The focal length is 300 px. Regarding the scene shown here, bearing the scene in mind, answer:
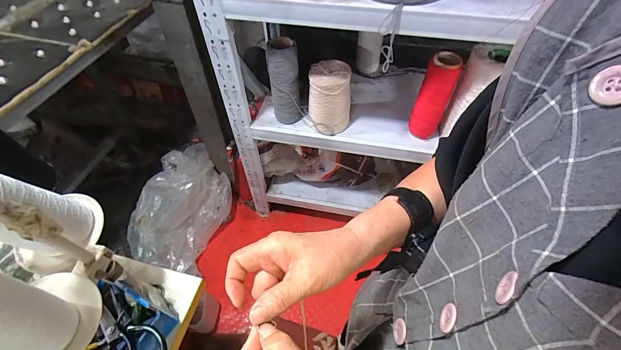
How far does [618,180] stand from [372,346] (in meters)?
0.363

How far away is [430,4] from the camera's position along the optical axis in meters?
0.708

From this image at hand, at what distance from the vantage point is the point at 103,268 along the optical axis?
0.435m

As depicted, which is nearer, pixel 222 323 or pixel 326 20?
pixel 326 20

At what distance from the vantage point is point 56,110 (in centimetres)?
164.2

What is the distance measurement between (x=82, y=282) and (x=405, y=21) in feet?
2.587

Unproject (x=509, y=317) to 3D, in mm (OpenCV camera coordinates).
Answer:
(131, 94, 200)

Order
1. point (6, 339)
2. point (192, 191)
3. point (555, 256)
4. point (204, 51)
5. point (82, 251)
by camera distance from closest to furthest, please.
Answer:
point (555, 256) → point (6, 339) → point (82, 251) → point (204, 51) → point (192, 191)

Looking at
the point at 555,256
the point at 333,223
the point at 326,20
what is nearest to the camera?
the point at 555,256

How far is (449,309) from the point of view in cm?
25.3

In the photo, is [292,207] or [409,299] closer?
[409,299]

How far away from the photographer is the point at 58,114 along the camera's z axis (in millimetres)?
1647

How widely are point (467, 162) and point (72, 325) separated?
0.495 metres

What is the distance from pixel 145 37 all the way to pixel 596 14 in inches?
72.29

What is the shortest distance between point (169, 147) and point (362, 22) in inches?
54.75

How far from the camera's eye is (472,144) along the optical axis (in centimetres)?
30.5

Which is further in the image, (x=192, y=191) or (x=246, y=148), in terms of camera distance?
(x=192, y=191)

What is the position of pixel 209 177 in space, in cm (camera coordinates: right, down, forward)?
(-47.4, 1.3, 141.7)

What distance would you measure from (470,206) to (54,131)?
2111 mm

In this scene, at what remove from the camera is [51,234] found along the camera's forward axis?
0.358 metres

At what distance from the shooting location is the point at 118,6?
1.049 metres

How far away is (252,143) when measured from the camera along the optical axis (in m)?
1.162

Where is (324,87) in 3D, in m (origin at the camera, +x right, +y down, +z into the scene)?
(0.042, -0.269, 0.934)
